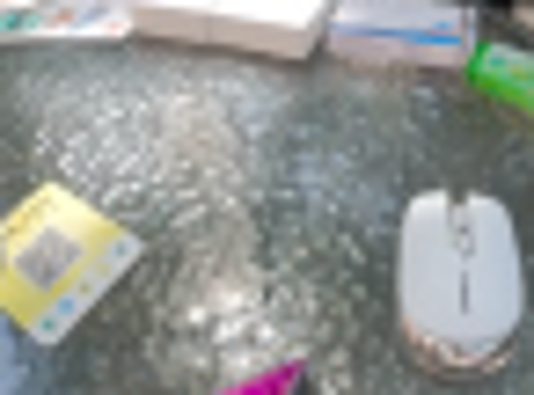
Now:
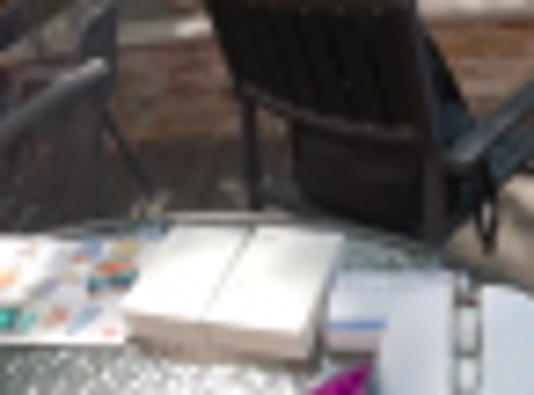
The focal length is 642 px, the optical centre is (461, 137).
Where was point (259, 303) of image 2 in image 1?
[267, 2]
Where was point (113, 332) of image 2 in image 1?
[116, 26]
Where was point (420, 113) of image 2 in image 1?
out of view
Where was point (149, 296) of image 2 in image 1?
out of view
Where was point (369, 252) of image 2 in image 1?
out of view
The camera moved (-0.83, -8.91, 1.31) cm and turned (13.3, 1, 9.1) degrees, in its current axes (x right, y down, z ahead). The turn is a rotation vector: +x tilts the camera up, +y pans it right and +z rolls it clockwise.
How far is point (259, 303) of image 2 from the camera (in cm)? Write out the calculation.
Same point in image 1: (267, 2)
Lens distortion: too large to triangulate
Estimated depth ≈ 43.6 cm
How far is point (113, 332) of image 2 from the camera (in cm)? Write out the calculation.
Same point in image 1: (116, 26)
Lens distortion: too large to triangulate
Estimated depth ≈ 42.9 cm
